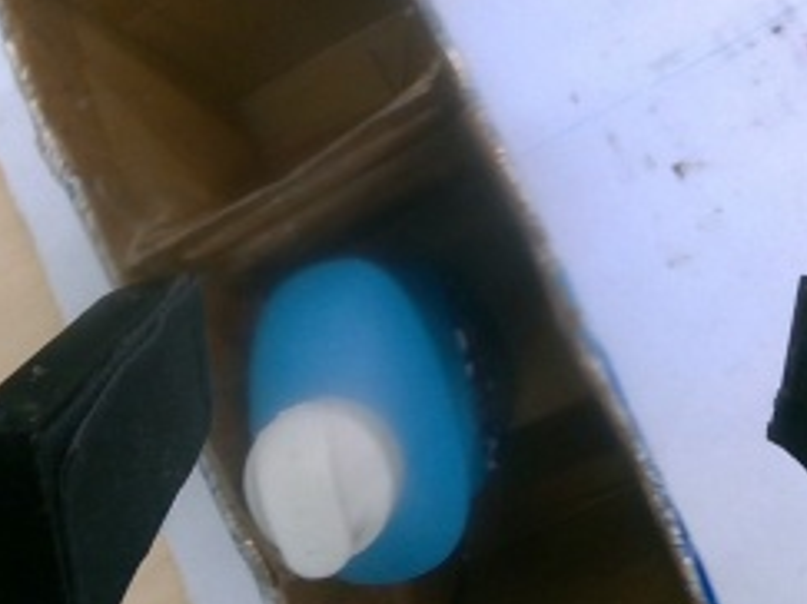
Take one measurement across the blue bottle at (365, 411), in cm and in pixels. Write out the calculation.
Physical size ≈ 7.8 cm
Endpoints: (365, 260), (365, 582)
Apparent size = 582 − 260 = 322 px
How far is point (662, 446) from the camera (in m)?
0.32
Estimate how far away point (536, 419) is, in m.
0.33
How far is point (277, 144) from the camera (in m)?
0.34
